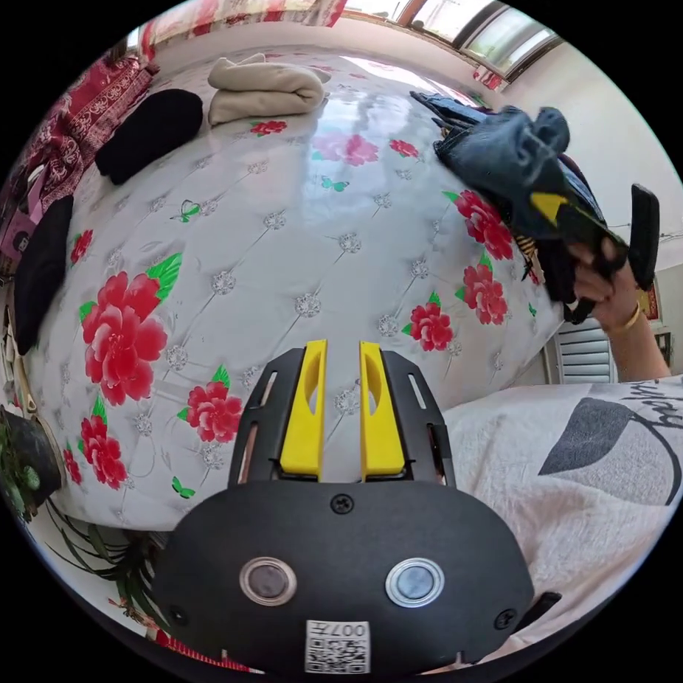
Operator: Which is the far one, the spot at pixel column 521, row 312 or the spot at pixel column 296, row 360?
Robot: The spot at pixel column 521, row 312.
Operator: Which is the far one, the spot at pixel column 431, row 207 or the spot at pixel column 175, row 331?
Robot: The spot at pixel column 431, row 207.
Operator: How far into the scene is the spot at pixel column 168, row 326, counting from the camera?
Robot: 22.1 cm.
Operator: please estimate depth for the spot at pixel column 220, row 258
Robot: 24.6 cm.
